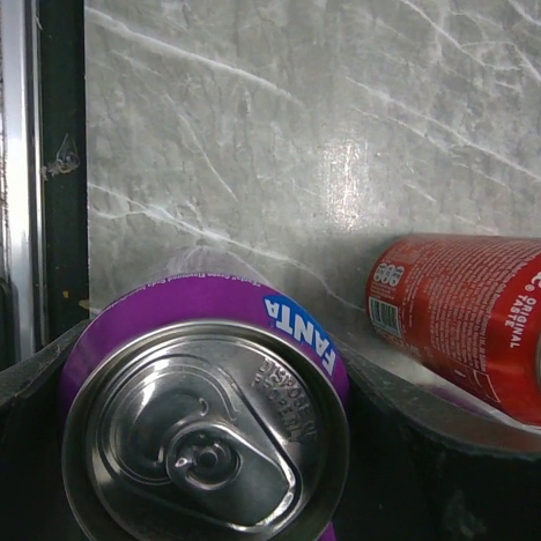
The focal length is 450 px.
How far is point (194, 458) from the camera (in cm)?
8.5
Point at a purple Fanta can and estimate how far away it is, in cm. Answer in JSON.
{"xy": [204, 387], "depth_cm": 8.8}
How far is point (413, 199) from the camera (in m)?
0.239
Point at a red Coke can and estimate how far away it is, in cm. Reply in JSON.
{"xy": [486, 309], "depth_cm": 14.8}
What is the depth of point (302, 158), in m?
0.231
